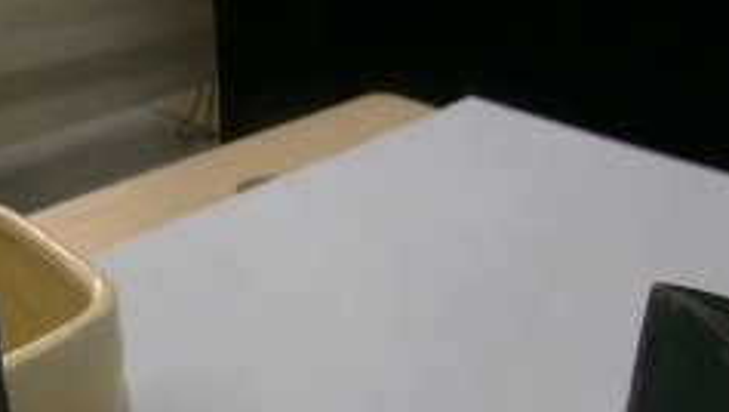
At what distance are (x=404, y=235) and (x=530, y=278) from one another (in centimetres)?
7.7

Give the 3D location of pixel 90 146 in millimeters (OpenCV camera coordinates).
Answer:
(-738, -166, 1724)

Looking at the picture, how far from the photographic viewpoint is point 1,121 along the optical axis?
1.379m

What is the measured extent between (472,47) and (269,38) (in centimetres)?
42.3

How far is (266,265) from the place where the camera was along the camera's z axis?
1.221 ft

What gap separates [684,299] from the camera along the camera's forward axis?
8.7 centimetres

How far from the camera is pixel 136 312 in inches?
12.66

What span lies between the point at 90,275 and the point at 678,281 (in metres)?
0.350

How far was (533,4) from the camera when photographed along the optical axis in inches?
44.32

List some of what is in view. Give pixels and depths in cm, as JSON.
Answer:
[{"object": "cup", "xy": [44, 407], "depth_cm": 14.5}]

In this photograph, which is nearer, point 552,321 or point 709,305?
point 709,305

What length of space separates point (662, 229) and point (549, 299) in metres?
0.130

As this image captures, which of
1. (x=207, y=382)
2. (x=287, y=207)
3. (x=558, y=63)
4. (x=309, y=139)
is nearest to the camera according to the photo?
(x=207, y=382)

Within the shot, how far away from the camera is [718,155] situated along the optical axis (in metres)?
0.990

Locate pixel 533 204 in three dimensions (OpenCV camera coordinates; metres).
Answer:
(0.111, 0.000, 0.479)

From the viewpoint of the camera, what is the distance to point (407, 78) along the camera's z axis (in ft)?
4.446

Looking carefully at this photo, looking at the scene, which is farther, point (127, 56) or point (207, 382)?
point (127, 56)

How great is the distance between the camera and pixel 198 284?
350 mm
